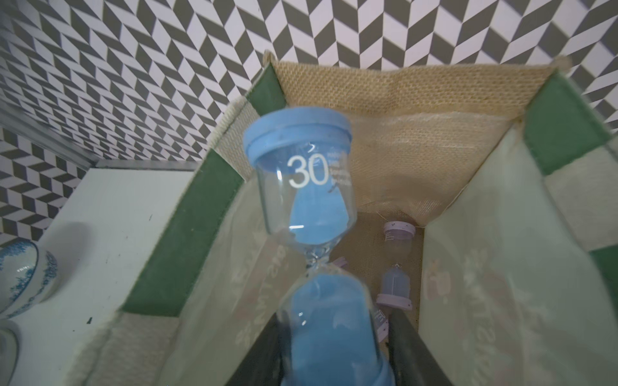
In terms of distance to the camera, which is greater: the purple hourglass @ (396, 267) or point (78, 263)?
Point (78, 263).
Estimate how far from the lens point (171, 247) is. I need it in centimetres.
9.9 cm.
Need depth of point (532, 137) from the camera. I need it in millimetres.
122 mm.
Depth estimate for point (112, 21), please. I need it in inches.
9.0 in.
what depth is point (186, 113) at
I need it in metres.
0.327 m.
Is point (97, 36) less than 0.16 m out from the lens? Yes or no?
No.
